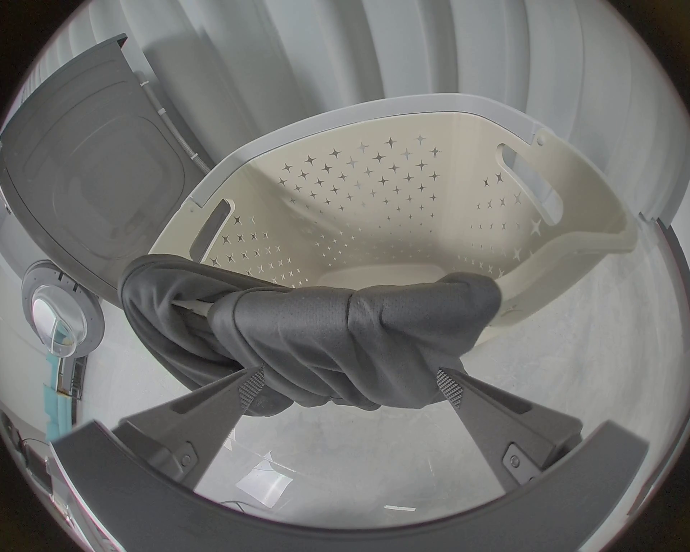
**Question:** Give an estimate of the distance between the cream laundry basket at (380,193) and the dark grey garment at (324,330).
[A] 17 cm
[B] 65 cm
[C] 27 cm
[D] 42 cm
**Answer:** [C] 27 cm

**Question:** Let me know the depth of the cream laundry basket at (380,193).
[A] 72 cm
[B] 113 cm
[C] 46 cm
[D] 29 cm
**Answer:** [D] 29 cm

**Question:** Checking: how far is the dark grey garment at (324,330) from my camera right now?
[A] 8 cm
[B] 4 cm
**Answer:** [A] 8 cm

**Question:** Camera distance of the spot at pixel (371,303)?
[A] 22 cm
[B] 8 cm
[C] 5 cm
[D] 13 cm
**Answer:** [B] 8 cm

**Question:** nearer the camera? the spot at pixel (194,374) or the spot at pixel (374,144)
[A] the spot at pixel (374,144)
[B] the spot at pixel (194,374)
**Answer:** [B] the spot at pixel (194,374)

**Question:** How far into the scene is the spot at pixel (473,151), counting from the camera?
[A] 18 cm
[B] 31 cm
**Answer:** [A] 18 cm

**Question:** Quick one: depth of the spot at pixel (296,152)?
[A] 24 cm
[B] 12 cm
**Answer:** [A] 24 cm

